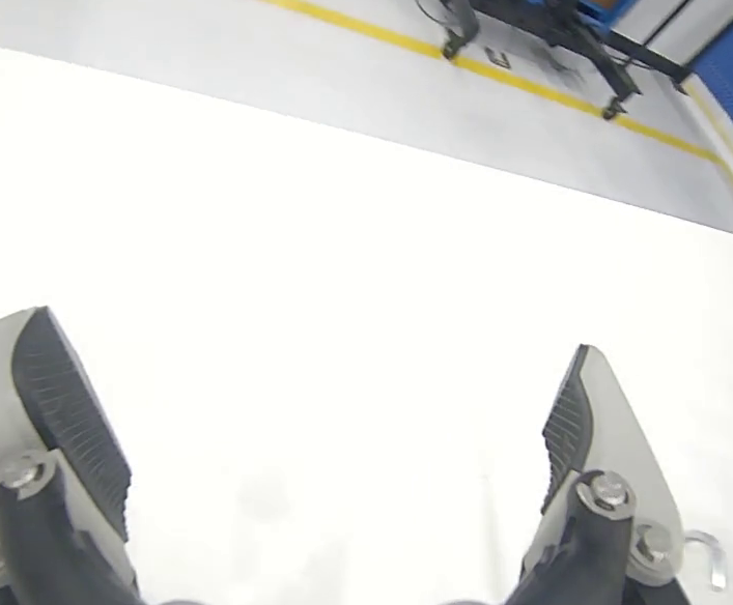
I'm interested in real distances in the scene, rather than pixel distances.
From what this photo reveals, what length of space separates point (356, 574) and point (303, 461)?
0.059 meters

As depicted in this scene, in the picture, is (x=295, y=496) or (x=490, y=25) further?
(x=490, y=25)

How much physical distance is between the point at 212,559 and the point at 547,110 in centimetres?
237.3

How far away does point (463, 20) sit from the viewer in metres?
2.000

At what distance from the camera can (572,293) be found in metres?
0.419

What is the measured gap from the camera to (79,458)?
8.6 cm

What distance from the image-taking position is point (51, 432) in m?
0.083

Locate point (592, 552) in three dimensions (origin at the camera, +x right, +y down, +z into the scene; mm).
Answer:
(35, 38, 75)

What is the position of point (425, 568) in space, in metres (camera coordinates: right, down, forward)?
(0.031, 0.136, 0.249)

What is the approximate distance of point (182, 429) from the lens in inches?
8.93

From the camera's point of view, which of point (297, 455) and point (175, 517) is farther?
point (297, 455)

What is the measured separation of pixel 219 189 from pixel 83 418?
231 millimetres

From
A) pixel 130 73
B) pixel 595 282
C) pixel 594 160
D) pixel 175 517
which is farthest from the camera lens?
pixel 594 160

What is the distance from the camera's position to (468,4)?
201.1 centimetres

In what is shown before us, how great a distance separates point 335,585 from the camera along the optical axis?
0.225 m

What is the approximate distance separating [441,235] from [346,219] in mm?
79

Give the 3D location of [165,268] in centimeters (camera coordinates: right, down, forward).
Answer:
(-10.8, -1.8, 26.2)

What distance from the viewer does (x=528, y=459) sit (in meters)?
0.312

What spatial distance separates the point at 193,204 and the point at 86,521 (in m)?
0.240

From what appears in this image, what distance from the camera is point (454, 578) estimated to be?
0.253 metres

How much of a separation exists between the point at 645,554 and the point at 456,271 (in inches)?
11.56

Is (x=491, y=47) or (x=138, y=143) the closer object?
(x=138, y=143)

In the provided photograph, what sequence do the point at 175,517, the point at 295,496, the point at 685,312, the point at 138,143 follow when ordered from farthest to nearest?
the point at 685,312 > the point at 138,143 > the point at 295,496 > the point at 175,517
